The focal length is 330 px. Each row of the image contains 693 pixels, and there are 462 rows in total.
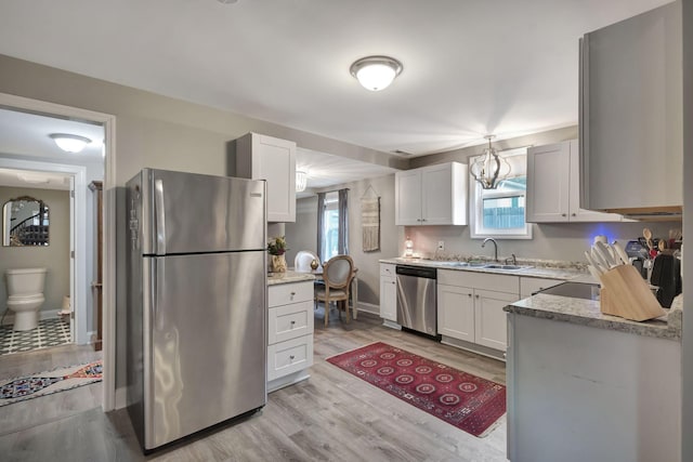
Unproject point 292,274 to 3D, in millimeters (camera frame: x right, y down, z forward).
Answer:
(-506, 408, 3105)

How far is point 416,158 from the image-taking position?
4.98m

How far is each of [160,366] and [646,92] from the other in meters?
2.66

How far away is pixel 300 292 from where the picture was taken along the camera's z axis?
2.90m

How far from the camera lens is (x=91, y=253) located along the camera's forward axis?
4027 millimetres

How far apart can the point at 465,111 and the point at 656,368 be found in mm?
2490

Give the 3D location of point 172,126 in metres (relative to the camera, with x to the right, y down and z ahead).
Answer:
(-1.44, -0.87, 2.72)

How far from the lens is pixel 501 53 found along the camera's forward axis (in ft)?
6.83

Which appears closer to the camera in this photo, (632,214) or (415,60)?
(632,214)

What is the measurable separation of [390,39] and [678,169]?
58.8 inches

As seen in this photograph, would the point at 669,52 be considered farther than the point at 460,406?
No

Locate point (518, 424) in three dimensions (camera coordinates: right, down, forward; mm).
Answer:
(792, 894, 1519)

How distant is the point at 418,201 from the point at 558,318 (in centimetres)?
322

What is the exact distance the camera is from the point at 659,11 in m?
1.15

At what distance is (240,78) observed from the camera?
7.90 feet

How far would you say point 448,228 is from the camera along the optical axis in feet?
14.8

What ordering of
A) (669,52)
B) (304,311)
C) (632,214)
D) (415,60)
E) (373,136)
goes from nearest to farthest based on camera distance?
(669,52)
(632,214)
(415,60)
(304,311)
(373,136)

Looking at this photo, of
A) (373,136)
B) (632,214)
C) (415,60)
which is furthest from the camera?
(373,136)

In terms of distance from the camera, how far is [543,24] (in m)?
1.79

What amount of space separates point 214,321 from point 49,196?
199 inches

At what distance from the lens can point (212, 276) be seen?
2152 mm

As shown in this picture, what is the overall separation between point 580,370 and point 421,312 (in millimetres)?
2714

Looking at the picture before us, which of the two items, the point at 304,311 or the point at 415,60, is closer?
the point at 415,60
